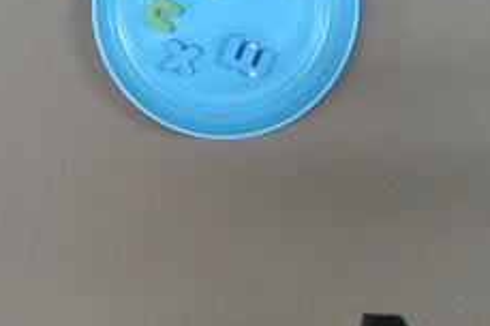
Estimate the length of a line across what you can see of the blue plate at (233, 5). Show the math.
Real size ≈ 19.9 cm
Endpoints: (93, 5), (358, 5)
Apparent size = 358 - 93 = 265 px
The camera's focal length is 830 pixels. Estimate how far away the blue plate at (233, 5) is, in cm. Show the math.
Distance = focal length * real size / apparent size = 830 * 19.9 / 265 = 62.3 cm
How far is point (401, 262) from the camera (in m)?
0.670
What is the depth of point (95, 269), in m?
0.662
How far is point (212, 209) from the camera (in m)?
0.661
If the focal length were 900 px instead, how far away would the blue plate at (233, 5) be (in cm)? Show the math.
Distance = focal length * real size / apparent size = 900 * 19.9 / 265 = 67.6 cm
